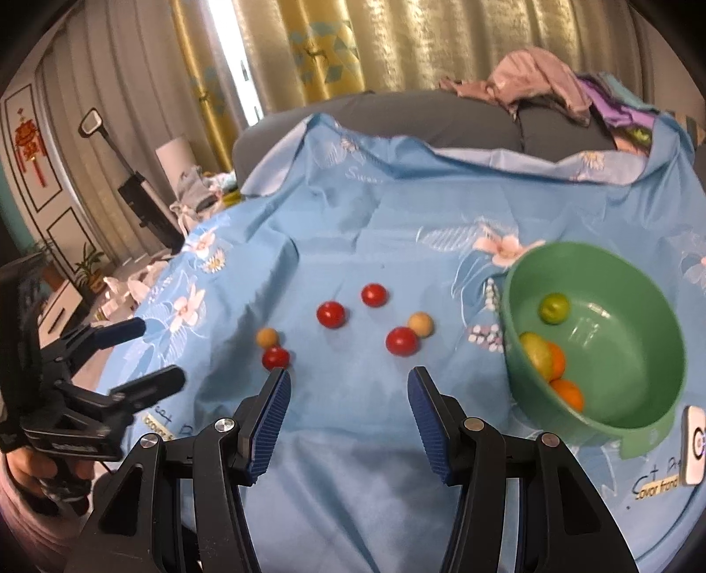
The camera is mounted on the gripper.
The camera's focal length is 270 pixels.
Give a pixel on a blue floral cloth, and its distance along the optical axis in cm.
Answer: column 353, row 423, 21.4 cm
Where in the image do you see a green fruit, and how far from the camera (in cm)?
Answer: column 553, row 309, 22.0 cm
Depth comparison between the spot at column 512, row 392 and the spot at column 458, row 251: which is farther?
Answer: The spot at column 458, row 251
